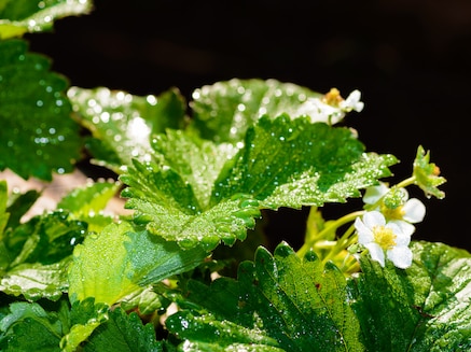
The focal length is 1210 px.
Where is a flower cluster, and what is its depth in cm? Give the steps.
Pixel: (389, 224)
Edges: (383, 266), (389, 188)
Size in the image = √((389 − 383)² + (266 − 188)²) = 78 px
Physical size ≈ 2.5 cm
Distance = focal length × physical size ÷ size in the image = 1210 × 2.5 ÷ 78 = 38.8 cm
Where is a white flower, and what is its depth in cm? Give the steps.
Pixel: (331, 107)
Edges: (296, 113), (361, 101)
Size in the image = √((361 − 296)² + (113 − 101)²) = 66 px
Physical size ≈ 2.3 cm
Distance = focal length × physical size ÷ size in the image = 1210 × 2.3 ÷ 66 = 42.2 cm
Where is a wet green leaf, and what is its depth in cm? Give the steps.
Pixel: (245, 179)
Edges: (128, 200), (391, 157)
Size in the image = √((391 − 128)² + (200 − 157)²) = 266 px
Physical size ≈ 9.0 cm
Distance = focal length × physical size ÷ size in the image = 1210 × 9.0 ÷ 266 = 40.9 cm
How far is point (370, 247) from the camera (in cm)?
38.1
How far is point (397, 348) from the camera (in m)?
0.37
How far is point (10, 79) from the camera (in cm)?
47.0
